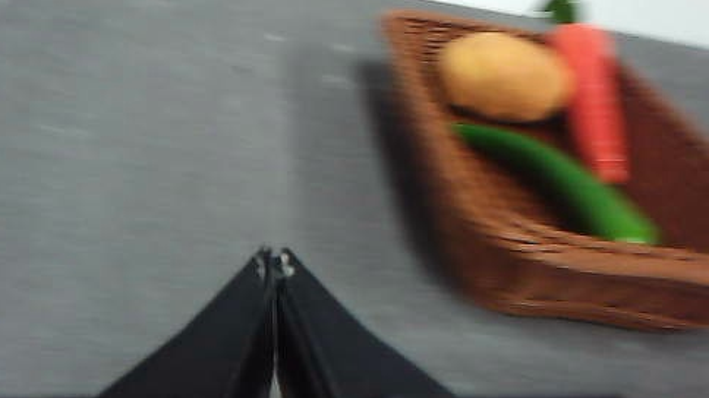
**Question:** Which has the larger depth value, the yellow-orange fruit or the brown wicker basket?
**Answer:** the yellow-orange fruit

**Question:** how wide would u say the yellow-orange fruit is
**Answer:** 6.3 cm

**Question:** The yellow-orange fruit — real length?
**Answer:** 9.7 cm

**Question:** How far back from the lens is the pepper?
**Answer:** 38.6 cm

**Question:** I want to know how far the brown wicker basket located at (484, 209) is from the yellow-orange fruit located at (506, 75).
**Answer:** 20.0 cm

